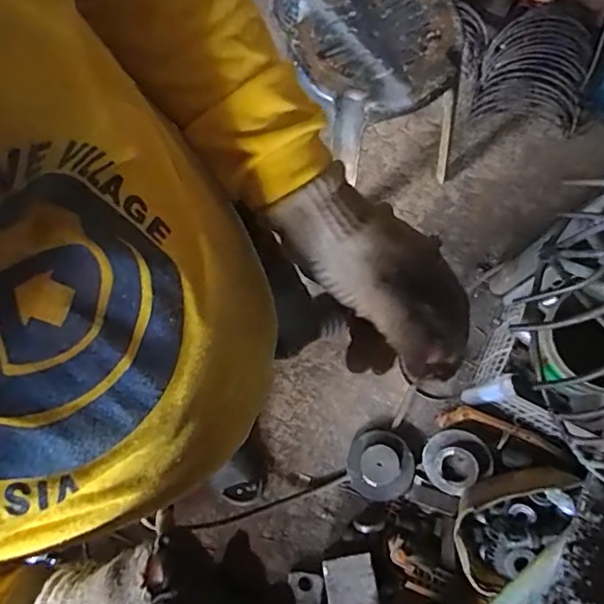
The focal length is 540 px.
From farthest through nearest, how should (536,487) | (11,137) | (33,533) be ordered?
(536,487)
(33,533)
(11,137)

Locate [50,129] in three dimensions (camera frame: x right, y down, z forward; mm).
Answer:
(-83, -57, 178)

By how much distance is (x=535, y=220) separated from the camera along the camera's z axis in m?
1.34

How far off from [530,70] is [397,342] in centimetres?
123.7

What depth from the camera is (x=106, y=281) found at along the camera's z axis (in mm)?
238

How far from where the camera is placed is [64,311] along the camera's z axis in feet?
0.75

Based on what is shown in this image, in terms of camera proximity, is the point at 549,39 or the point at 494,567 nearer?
the point at 494,567

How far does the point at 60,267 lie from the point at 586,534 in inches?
14.04

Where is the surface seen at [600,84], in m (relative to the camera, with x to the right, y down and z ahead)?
(0.749, -0.545, 1.348)

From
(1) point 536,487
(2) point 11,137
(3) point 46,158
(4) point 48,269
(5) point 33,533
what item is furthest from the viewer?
(1) point 536,487

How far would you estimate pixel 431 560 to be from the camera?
107.3 centimetres

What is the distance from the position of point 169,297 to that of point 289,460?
1025mm

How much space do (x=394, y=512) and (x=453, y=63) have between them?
90.3 centimetres

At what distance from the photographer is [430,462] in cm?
109.6

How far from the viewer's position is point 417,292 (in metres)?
0.34

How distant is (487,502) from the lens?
972 millimetres

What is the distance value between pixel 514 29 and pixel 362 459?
1112 mm

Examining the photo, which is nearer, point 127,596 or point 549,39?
point 127,596

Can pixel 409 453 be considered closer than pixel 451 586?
No

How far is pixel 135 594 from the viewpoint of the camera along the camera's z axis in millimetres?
226

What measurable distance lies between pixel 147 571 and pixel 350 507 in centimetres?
102.1

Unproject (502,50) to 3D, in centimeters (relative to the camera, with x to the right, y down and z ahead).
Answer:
(50.0, -62.6, 133.7)

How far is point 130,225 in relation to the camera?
250mm
